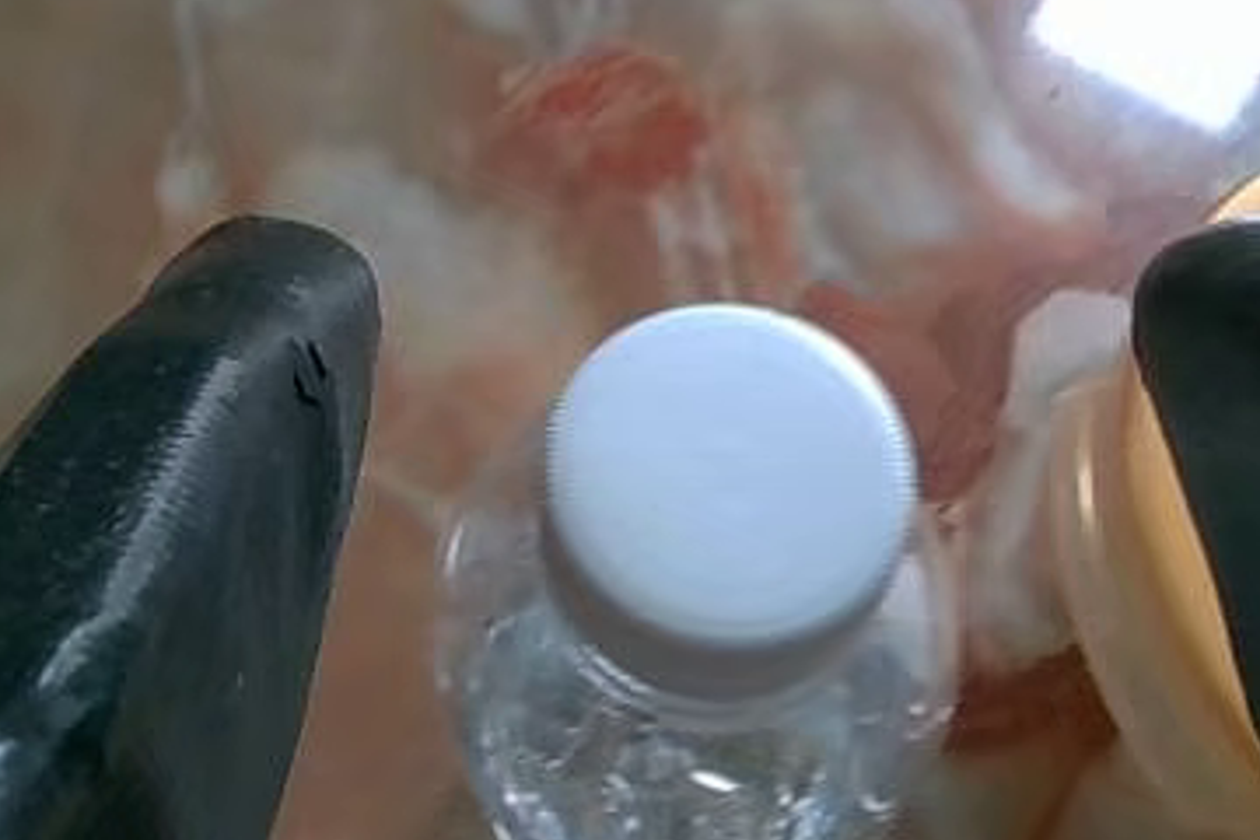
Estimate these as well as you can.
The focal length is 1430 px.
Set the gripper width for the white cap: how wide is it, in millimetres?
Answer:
26
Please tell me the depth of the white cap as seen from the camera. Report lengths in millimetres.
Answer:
100
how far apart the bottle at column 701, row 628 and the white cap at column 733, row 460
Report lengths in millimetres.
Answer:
12
